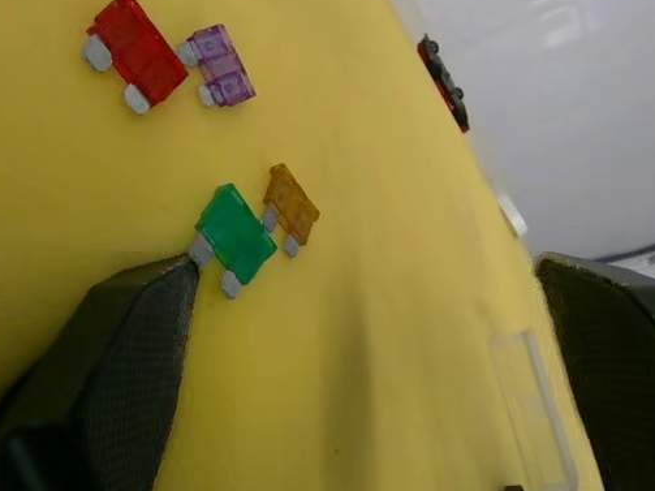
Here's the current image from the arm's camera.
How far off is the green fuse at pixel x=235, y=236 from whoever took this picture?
Approx. 11 cm

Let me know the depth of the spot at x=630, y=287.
Approx. 7 cm

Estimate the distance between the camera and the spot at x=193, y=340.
Approx. 10 cm

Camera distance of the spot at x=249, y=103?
Approx. 14 cm

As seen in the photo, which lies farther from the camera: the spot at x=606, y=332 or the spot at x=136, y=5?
The spot at x=136, y=5

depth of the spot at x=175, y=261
Approx. 9 cm

